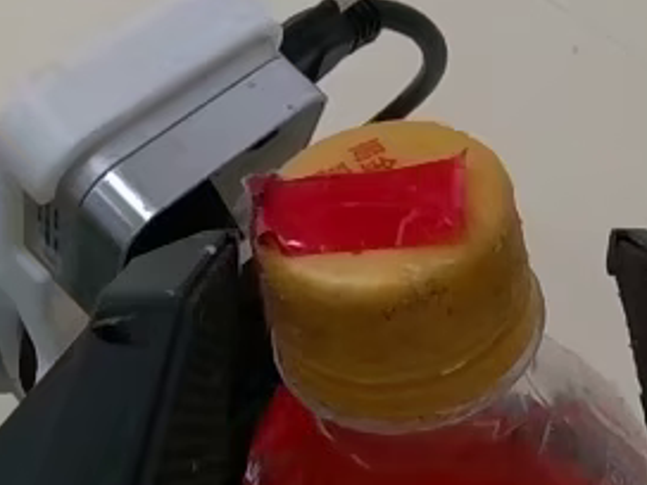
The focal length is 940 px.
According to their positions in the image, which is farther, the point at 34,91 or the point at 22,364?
the point at 22,364

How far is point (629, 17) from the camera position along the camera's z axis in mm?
458

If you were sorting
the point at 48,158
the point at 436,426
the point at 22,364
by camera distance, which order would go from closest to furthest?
1. the point at 436,426
2. the point at 48,158
3. the point at 22,364

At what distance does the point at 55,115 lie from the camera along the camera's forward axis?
12.4 cm

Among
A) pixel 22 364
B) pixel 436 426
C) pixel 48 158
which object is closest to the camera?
pixel 436 426

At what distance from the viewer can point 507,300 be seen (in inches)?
3.60

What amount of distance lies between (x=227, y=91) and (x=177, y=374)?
0.068 metres

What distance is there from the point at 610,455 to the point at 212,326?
2.48 inches

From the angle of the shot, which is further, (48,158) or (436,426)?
(48,158)

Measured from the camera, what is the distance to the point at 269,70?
0.137 meters

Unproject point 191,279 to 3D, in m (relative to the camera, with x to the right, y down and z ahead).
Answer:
(-0.011, 0.003, 0.082)

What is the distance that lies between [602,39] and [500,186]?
0.386 m

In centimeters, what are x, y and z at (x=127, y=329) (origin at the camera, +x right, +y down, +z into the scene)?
(-1.6, 0.7, 7.7)

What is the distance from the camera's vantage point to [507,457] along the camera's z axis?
0.110 m

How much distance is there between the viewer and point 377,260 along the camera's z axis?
88mm

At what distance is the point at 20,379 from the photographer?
20.7 centimetres

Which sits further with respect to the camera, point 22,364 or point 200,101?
point 22,364

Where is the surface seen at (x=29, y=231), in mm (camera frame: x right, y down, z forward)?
(-43, -2, 138)

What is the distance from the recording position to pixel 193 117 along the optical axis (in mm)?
130

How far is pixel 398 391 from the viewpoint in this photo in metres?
0.092
